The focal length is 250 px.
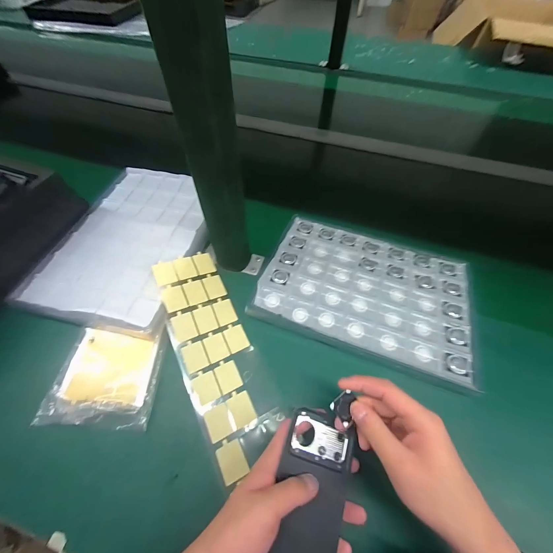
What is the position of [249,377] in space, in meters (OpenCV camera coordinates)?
(-0.035, 0.130, 0.326)

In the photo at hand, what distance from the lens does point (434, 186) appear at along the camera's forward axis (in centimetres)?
91.9

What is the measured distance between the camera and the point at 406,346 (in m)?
0.336

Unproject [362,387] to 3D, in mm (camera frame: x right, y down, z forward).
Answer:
(81, 105, 238)

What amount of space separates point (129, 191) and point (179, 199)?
0.368 ft

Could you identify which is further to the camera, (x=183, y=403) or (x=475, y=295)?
(x=475, y=295)

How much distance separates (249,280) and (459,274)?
1.141 ft

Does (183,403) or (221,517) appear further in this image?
(183,403)

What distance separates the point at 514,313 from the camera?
73.2 cm

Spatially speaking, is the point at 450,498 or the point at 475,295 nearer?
the point at 450,498

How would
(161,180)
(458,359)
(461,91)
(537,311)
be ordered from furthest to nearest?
1. (461,91)
2. (537,311)
3. (161,180)
4. (458,359)

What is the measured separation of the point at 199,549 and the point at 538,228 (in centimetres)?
99.0

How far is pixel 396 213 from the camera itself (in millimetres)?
1043

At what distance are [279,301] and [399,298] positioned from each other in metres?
0.184

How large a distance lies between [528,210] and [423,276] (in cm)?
58.9

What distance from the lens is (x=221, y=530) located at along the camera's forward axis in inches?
7.81

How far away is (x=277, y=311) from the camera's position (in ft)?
1.190

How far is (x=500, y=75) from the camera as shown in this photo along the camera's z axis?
920 mm

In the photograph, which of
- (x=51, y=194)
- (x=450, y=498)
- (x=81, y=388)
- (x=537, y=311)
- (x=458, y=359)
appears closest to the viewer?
(x=450, y=498)

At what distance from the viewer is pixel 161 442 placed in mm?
287

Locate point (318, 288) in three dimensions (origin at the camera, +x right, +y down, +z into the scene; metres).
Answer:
(0.065, 0.018, 0.390)

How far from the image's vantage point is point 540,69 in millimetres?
944

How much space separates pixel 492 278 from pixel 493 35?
2.906ft
